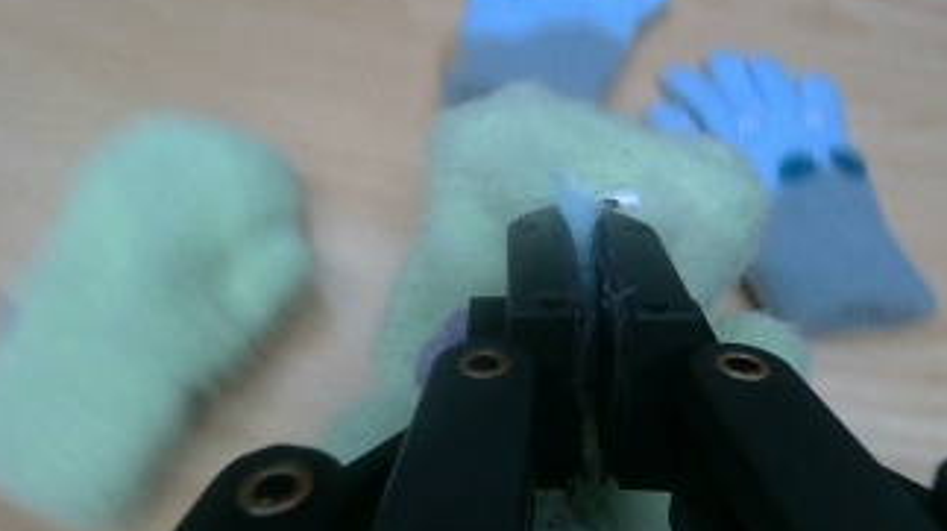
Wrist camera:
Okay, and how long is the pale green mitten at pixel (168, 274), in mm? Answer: 109
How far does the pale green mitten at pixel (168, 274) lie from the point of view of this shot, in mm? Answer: 167
